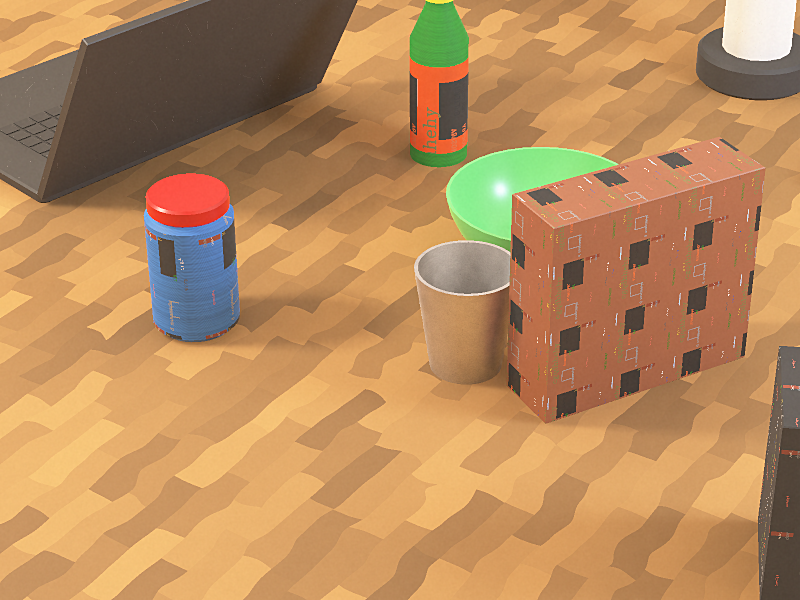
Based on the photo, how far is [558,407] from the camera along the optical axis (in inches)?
58.85

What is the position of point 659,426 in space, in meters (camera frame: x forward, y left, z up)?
(1.494, -0.205, -0.100)

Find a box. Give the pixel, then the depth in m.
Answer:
[631,276], 1.464 m

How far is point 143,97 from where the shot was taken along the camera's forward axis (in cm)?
176.7

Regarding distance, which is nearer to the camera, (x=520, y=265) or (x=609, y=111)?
(x=520, y=265)

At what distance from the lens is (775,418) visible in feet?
4.251

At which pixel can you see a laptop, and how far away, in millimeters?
(159, 87), 1773 millimeters

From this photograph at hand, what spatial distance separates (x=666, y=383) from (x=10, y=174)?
68.5 centimetres

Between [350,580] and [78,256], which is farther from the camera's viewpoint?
[78,256]

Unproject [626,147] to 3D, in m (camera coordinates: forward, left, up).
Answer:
(1.890, -0.227, 0.153)

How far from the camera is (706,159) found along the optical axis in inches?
58.62

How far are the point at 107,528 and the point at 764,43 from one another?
93.5cm

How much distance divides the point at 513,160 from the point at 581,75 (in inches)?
12.24

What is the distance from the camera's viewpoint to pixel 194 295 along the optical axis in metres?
1.567

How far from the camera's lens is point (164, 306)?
1582 mm

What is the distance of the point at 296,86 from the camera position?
77.54 inches

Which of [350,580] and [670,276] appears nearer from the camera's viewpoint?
[350,580]

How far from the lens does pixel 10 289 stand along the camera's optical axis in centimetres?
167.2

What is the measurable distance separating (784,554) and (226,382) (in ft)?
1.619
